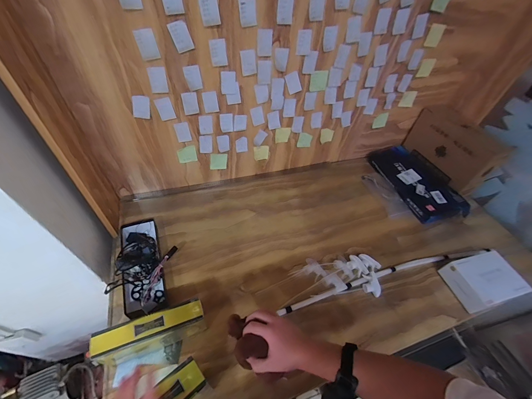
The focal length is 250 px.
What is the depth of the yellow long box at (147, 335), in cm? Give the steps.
Opposite edges: (89, 355), (203, 312)
Real size: about 34.7 cm
Size in pixels = sqrt((203 - 89)^2 + (355 - 312)^2) = 122 px
Distance from the camera = focal length * real size / size in pixels = 250 * 34.7 / 122 = 71.1 cm
